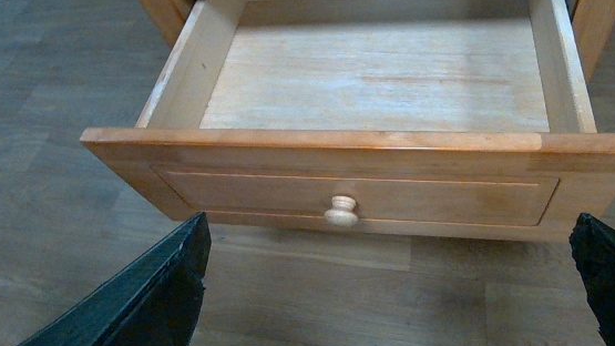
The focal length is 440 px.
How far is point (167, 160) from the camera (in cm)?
33.3
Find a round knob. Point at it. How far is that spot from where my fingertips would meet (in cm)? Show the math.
Where the fingertips would meet: pixel (380, 224), depth: about 10.0 cm
Round knob: pixel (342, 210), depth: about 33.6 cm
Forward = object depth - fingertip depth = 33.6 - 10.0 = 23.6 cm
Right of the fingertips: about -1.0 cm
Down from the fingertips: about 4.2 cm
Total distance = sqrt(forward^2 + right^2 + down^2) = sqrt(23.6^2 + (-1.0)^2 + 4.2^2) = 24.0 cm
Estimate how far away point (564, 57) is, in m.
0.349
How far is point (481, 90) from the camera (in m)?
0.427
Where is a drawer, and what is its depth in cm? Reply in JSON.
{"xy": [367, 144], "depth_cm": 28.3}
